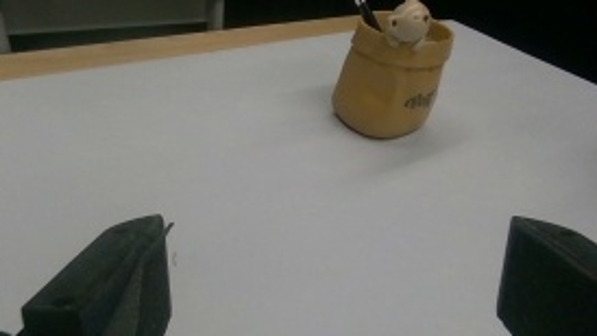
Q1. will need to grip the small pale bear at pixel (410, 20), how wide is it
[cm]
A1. 2.7 centimeters.

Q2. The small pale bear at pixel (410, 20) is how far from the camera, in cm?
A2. 31.5 centimeters.

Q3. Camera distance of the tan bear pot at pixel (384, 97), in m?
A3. 0.356 meters.

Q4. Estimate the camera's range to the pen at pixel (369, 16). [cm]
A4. 35.3 centimeters.

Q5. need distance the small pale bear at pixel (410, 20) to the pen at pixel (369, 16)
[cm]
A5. 4.8 centimeters.

